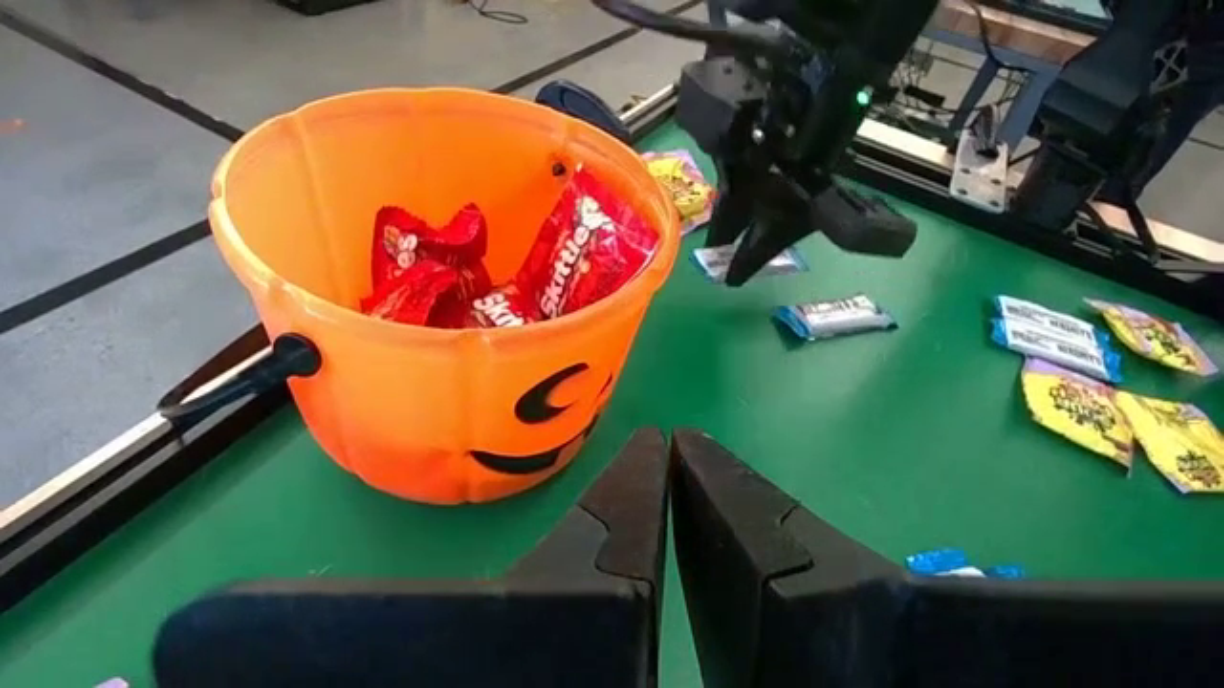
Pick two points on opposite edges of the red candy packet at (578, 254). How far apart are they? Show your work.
Physical size ≈ 7.0 cm
Edges: (534, 309), (623, 201)
Size in the image = √((623 - 534)² + (309 - 201)²) = 140 px
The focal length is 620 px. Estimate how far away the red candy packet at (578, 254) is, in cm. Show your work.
Distance = focal length · physical size / size in the image = 620 · 7.0 / 140 = 31.0 cm
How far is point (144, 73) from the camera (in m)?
2.30
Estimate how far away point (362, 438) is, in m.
0.24
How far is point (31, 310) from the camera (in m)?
1.41
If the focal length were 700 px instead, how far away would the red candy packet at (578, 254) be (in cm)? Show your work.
Distance = focal length · physical size / size in the image = 700 · 7.0 / 140 = 35.0 cm
